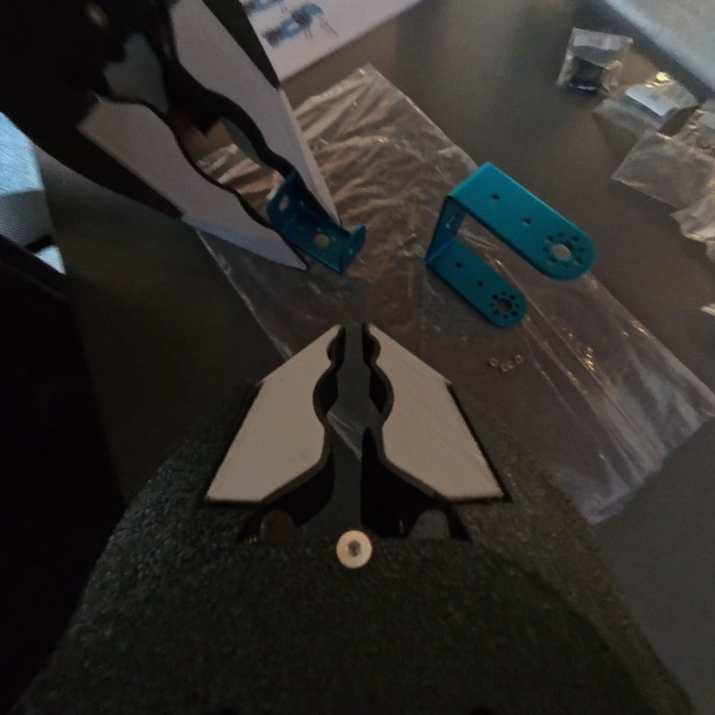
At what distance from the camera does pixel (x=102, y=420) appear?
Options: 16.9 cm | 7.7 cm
16.9 cm
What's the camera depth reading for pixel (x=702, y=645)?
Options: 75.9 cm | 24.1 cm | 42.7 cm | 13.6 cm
13.6 cm
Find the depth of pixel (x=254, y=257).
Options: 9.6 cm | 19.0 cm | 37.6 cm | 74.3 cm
19.0 cm
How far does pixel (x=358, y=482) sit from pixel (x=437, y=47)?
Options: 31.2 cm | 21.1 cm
31.2 cm
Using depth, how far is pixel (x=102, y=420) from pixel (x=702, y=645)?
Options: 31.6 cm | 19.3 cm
31.6 cm
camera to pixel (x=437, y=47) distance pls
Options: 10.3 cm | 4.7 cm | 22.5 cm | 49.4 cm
22.5 cm
